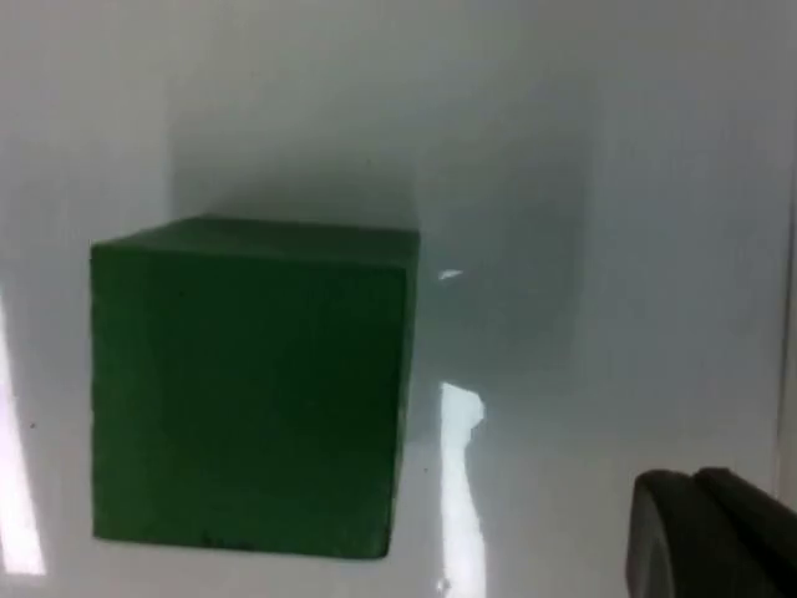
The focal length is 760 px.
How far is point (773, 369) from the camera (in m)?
0.16
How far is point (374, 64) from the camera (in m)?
0.16
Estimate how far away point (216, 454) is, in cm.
12.4
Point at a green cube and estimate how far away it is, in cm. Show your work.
Location: (253, 341)
Opposite edges: (94, 374), (404, 396)
Apparent size = √((404 - 94)² + (396 - 374)²) = 311 px
Physical size ≈ 5.1 cm
Distance from the camera = focal length · physical size / apparent size = 760 · 5.1 / 311 = 12.5 cm
